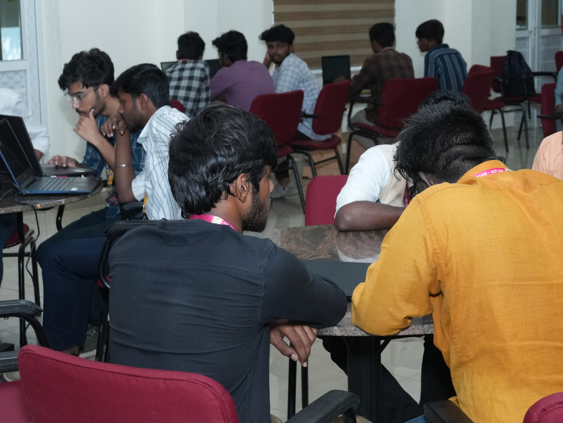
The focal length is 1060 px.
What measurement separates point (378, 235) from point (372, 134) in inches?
169

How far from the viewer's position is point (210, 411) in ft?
5.08

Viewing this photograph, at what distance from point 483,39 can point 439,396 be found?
794cm

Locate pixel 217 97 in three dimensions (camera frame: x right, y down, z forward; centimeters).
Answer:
(-40, -71, 657)

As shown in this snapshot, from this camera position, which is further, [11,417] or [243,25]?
[243,25]

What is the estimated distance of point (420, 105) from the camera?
11.3 feet

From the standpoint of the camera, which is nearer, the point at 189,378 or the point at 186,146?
the point at 189,378

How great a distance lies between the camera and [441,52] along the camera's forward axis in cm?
780

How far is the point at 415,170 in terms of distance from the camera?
7.75 feet

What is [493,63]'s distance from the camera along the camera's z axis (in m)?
10.1

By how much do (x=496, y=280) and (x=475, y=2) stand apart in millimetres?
8638

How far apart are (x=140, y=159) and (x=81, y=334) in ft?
2.24

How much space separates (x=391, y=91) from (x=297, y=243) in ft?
13.5

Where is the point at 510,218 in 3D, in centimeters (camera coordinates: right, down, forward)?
(38, 1, 176)

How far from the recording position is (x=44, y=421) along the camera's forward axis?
1.73 m

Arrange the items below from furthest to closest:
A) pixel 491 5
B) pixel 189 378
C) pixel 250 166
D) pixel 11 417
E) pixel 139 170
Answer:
pixel 491 5, pixel 139 170, pixel 11 417, pixel 250 166, pixel 189 378

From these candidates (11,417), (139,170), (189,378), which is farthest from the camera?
(139,170)

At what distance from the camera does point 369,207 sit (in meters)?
2.83

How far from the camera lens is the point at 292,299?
6.03 feet

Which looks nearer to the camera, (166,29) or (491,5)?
(166,29)

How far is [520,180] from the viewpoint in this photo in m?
1.85

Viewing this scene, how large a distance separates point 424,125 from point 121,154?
177 centimetres

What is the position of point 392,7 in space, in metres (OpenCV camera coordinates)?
(1.00, -1.84, 9.55)
